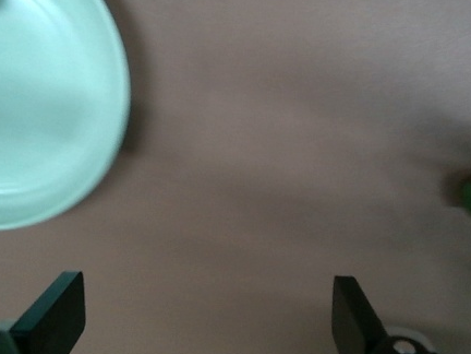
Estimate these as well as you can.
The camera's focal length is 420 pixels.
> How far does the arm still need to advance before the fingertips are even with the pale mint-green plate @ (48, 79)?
Around 0.11 meters forward.
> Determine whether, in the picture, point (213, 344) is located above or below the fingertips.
Point (213, 344) appears below the fingertips in the picture.
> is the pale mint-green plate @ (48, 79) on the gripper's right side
nope
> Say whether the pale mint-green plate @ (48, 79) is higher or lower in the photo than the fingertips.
The pale mint-green plate @ (48, 79) is higher in the photo.
